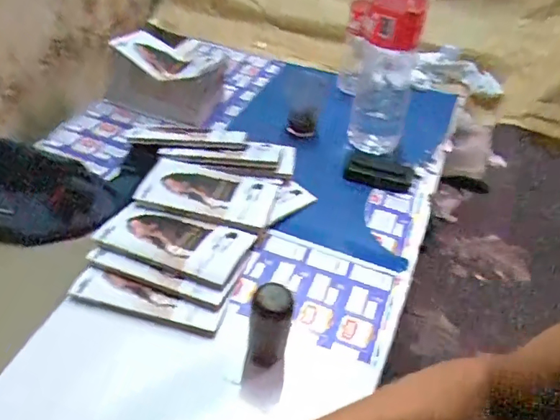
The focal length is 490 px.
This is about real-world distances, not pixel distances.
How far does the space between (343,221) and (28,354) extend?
418 millimetres

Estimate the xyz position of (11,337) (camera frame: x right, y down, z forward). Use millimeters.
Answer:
(-341, 162, 623)

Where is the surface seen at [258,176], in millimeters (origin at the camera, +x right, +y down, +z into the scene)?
(-32, -49, 717)

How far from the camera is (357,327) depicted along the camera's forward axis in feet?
1.86

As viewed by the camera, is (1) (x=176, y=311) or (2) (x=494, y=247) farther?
(2) (x=494, y=247)

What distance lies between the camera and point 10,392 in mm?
494

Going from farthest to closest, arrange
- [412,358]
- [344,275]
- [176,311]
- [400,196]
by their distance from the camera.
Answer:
[412,358] → [400,196] → [344,275] → [176,311]

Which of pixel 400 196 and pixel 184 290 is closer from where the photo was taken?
pixel 184 290

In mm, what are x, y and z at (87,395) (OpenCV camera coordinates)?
(-202, 194, 514)

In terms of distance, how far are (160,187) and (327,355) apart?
316 mm

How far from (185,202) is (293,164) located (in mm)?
202

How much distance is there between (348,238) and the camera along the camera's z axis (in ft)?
2.21

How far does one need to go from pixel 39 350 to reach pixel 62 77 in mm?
571

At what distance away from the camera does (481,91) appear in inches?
39.87

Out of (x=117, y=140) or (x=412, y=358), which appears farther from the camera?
(x=412, y=358)

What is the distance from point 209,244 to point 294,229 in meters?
0.13

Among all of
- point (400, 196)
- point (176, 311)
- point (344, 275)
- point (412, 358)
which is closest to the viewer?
point (176, 311)

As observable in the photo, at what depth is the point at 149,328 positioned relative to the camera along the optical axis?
54.3 centimetres

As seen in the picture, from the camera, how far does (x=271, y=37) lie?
103.5 centimetres

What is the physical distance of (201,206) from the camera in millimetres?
650

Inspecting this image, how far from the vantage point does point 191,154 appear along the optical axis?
0.73 metres

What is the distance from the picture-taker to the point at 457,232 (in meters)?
1.64

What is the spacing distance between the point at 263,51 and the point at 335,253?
1.954 ft
